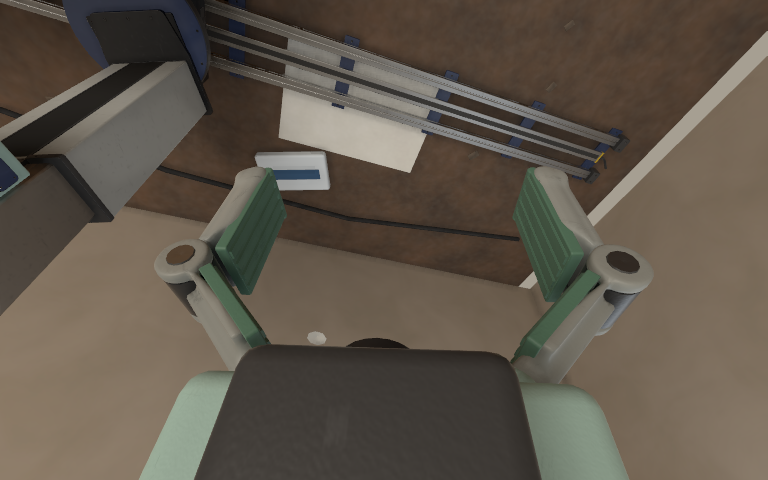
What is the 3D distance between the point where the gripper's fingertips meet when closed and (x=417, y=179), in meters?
1.740

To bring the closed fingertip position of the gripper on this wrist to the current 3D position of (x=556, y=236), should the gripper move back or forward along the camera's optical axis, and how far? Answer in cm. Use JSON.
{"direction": "back", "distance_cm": 3.5}

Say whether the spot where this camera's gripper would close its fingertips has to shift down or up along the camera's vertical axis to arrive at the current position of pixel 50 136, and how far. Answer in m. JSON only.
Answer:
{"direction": "up", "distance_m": 0.224}

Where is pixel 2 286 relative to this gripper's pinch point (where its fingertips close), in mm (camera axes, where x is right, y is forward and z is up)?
(-716, 482, -106)

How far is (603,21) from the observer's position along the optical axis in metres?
1.318

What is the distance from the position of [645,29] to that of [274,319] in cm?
210.8

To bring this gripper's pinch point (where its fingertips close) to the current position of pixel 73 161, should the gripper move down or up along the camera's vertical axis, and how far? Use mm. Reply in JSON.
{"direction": "up", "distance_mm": 156}

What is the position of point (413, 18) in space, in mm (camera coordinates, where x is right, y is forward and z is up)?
(116, 1305, 873)

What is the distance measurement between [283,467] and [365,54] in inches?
60.72

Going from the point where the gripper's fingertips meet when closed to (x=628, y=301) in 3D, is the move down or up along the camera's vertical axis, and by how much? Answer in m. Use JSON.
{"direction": "down", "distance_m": 0.036}

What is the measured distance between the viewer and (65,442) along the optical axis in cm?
118.4

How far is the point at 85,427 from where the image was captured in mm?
1228

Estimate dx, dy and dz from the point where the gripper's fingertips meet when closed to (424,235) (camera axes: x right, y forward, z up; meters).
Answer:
(0.256, 2.005, 0.009)

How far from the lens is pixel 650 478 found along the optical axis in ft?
4.922

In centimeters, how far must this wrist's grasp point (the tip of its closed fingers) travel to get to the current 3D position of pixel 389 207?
184.8

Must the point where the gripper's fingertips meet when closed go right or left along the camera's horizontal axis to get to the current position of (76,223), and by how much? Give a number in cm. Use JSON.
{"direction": "left", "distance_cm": 71.7}

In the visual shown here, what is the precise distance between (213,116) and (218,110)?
0.146 feet

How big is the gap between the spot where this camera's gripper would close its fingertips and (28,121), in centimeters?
119.3

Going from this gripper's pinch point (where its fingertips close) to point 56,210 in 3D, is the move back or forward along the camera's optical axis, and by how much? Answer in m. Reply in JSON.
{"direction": "forward", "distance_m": 0.587}

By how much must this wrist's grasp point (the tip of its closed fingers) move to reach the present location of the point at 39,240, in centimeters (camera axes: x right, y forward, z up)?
(-71.7, 55.0, -2.1)
